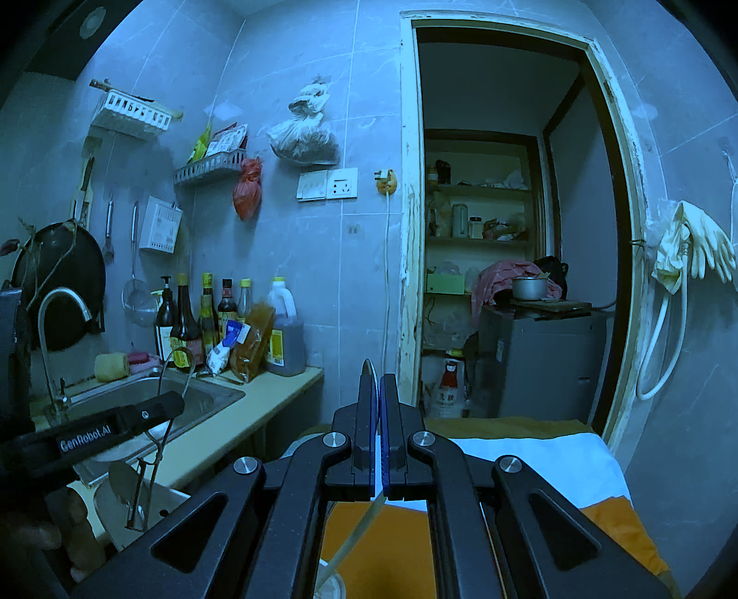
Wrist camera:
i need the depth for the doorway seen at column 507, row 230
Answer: About 1796 millimeters.
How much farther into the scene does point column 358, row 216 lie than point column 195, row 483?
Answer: About 400 millimeters.
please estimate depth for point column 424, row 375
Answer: About 2008 millimeters.
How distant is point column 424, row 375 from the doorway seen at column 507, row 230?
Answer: About 1216 millimeters.
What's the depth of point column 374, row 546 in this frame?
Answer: About 211 millimeters.
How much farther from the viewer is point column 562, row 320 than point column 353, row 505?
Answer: About 671 millimeters.
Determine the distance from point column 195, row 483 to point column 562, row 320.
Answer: About 1221 millimeters.
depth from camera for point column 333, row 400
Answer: About 779 millimeters.
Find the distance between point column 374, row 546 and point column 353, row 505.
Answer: About 62 millimeters.
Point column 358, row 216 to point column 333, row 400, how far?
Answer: About 511 millimeters.
